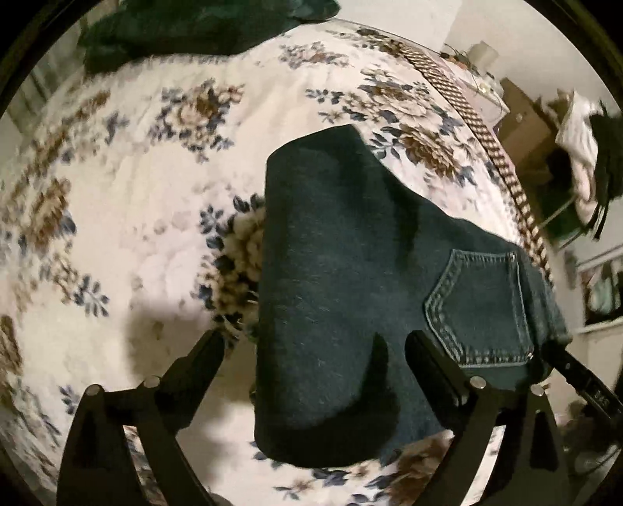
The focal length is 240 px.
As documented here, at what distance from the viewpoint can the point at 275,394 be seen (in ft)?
0.308

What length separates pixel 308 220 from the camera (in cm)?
13.6

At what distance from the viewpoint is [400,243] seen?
151mm

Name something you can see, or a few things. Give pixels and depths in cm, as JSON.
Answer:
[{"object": "bedspread", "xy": [129, 218], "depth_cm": 25.6}, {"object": "back pocket", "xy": [483, 308], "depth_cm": 15.0}]

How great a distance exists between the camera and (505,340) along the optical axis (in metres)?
0.140

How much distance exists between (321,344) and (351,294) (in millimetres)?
33

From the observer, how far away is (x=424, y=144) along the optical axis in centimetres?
39.6

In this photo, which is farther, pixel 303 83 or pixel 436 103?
pixel 436 103

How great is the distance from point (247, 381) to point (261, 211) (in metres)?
0.207

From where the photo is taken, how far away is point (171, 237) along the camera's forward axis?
0.863 ft

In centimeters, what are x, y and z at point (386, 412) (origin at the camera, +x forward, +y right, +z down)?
(10.2, 3.8, 7.6)

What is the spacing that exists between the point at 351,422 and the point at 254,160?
33.3cm

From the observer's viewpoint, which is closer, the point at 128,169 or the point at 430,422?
the point at 430,422

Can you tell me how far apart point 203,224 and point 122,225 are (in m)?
0.132

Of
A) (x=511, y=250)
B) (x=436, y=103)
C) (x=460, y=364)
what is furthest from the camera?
(x=436, y=103)

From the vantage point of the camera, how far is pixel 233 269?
0.268 m

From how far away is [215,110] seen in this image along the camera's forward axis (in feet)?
1.096

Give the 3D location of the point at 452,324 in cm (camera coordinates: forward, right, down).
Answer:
(14.2, 9.8, 4.2)
